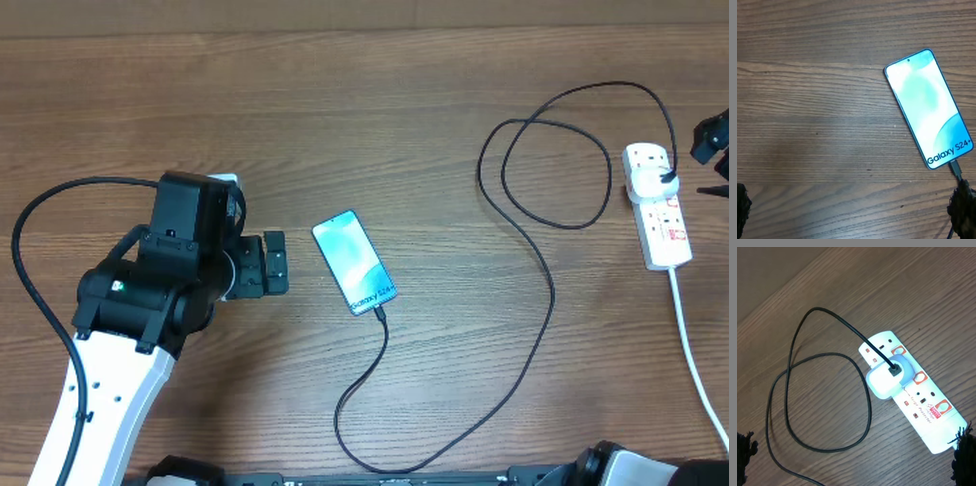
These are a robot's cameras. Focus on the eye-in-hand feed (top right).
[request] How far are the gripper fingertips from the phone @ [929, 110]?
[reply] approx 23.3 centimeters
